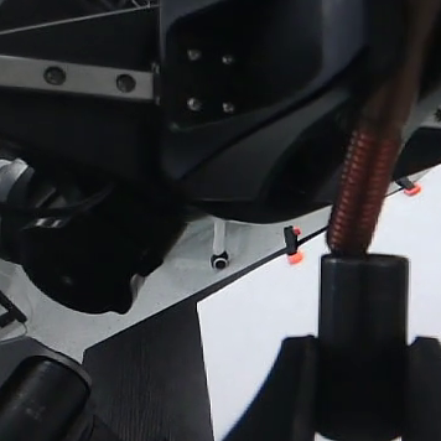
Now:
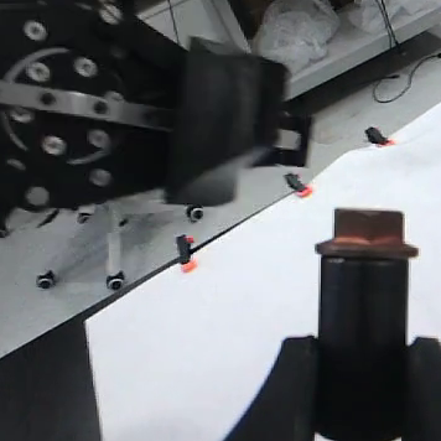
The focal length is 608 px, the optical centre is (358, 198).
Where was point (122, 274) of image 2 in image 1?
[225, 254]
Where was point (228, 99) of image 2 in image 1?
moved
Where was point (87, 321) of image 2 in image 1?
[199, 303]
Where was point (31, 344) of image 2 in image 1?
[146, 322]
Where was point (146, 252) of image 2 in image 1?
[249, 234]
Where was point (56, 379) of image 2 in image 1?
[169, 358]
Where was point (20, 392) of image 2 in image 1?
[135, 367]
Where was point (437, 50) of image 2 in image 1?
out of view
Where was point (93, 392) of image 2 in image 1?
[203, 374]
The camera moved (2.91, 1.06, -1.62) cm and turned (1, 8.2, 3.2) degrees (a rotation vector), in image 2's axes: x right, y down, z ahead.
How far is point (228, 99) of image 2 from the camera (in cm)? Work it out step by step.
Match in image 1: it moved, so can't triangulate
Depth ≈ 16.8 cm
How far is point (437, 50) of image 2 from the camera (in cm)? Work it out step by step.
Match in image 1: out of view, so can't triangulate
Depth ≈ 246.2 cm
